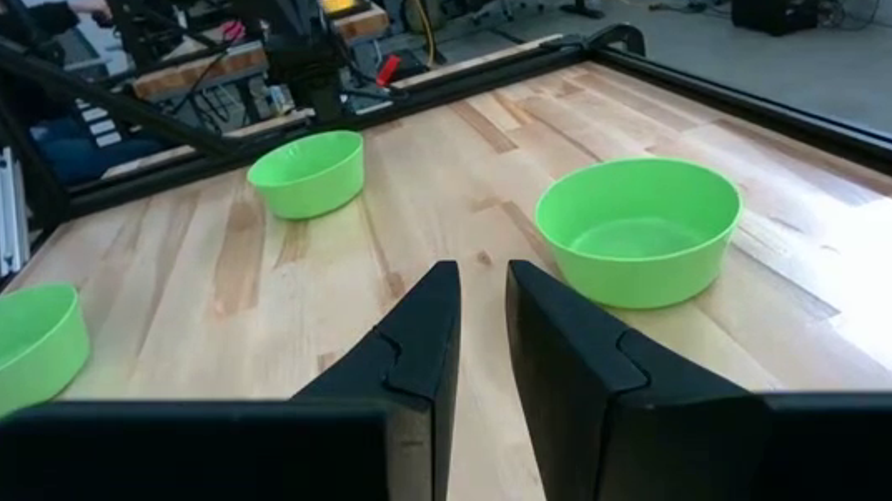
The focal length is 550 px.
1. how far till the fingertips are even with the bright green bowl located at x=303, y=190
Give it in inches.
14.6 in along the approach axis.
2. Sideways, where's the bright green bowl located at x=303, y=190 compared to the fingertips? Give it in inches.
5.4 in to the left, approximately.
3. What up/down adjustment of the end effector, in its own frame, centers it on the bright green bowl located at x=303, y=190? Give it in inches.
Move 4.4 in down.
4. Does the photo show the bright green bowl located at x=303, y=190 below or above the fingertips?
The bright green bowl located at x=303, y=190 appears above the fingertips in the photo.
